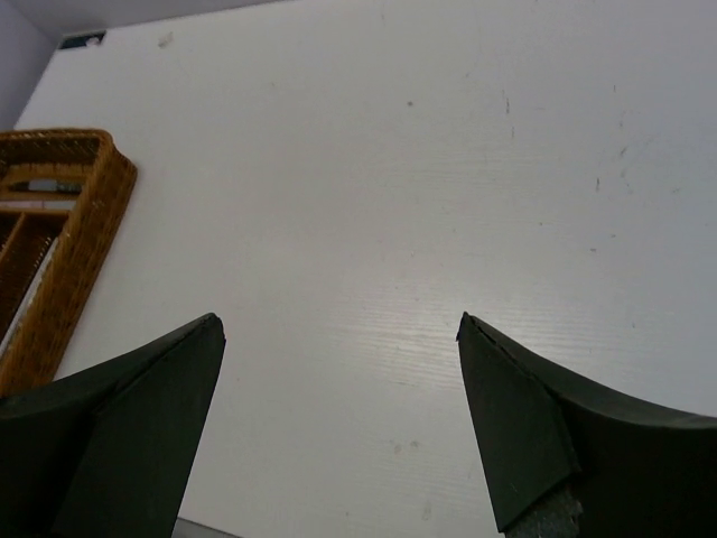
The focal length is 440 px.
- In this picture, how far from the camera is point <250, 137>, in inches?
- 22.6 inches or so.
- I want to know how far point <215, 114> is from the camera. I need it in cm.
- Roughly 61.2 centimeters.
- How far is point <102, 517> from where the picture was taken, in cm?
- Somewhere near 8.0 centimeters.
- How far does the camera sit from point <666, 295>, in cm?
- The camera is 36.0 centimeters from point <666, 295>.
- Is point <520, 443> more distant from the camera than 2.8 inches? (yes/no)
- yes
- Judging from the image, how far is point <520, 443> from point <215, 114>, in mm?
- ~627 millimeters
